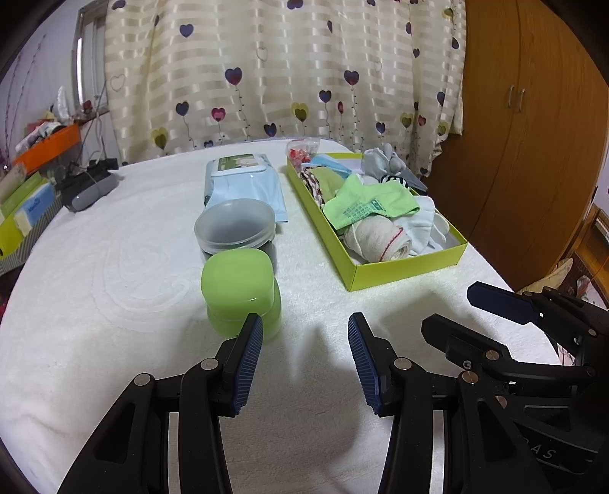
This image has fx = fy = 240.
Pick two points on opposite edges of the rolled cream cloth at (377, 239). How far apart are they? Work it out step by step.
Physical size ≈ 4.4 cm
Edge pixels: (374, 215), (380, 262)
Size in the image = √((380 − 374)² + (262 − 215)²) = 47 px
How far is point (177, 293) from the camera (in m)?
0.200
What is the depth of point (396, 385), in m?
0.070
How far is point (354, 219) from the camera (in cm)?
21.3
